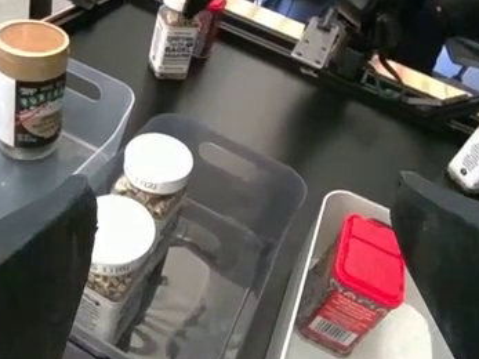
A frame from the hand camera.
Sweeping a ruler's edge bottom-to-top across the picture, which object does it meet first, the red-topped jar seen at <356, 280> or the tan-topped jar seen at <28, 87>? The red-topped jar.
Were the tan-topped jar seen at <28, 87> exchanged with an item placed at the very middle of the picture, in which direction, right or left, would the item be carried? Left.
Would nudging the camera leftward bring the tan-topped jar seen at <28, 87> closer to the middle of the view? Yes.
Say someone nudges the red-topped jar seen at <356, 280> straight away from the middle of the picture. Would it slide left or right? Right.
